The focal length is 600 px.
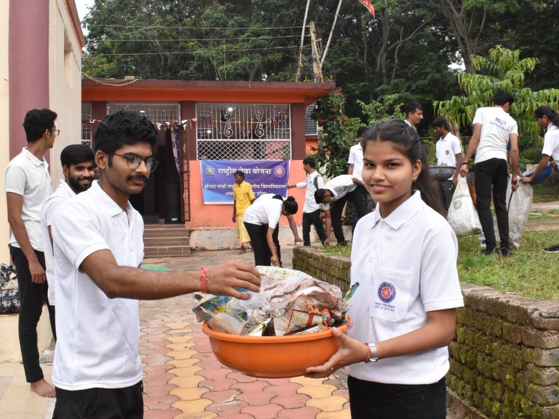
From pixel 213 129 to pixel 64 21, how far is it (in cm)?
655

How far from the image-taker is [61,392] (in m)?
1.92

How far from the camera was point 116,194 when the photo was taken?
200 cm

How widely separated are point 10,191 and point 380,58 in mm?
24692

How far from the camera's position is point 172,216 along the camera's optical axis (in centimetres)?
1453

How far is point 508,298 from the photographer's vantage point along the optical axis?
3493mm

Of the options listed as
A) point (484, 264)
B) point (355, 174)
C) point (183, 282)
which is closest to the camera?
point (183, 282)

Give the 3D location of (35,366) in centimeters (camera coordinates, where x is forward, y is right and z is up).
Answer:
(401, -164, -106)

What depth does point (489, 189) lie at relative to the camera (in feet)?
18.9

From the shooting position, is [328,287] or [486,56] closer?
[328,287]

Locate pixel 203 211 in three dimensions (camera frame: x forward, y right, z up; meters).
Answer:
(14.06, -1.79, -0.04)

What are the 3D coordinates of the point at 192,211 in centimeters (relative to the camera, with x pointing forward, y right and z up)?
(1402, -204, -6)

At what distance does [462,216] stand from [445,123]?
1.63 m

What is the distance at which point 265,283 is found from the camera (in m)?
1.88

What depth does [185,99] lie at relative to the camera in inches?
549

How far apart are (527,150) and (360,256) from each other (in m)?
23.5

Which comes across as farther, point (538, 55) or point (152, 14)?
point (152, 14)

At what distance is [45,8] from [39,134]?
8.16 ft

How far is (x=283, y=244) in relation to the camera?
1415cm

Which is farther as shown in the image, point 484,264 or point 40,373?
point 484,264

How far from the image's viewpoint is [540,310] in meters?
3.21

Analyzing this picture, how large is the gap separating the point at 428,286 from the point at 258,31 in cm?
2605

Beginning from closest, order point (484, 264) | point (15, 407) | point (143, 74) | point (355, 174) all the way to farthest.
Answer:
point (15, 407), point (484, 264), point (355, 174), point (143, 74)
